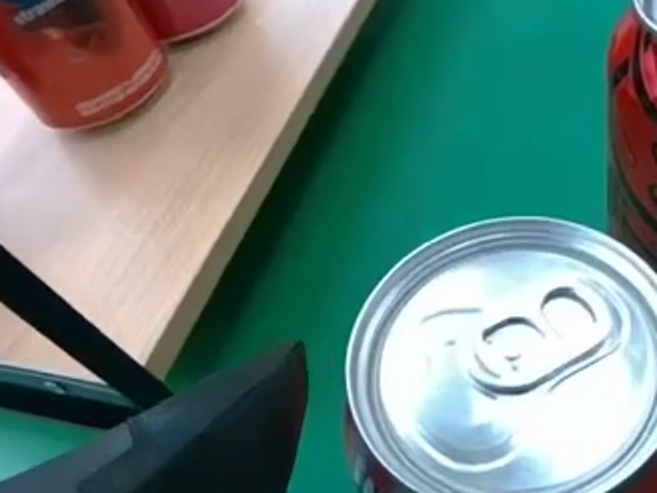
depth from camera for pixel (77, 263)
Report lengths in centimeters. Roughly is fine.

roughly 27 centimeters

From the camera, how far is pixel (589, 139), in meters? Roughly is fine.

roughly 0.29 meters

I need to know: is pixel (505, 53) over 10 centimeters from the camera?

yes

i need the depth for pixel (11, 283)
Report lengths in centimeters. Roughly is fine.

roughly 18 centimeters

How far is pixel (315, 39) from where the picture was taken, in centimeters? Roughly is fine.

roughly 33 centimeters

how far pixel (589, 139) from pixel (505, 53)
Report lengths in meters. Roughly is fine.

roughly 0.09 meters

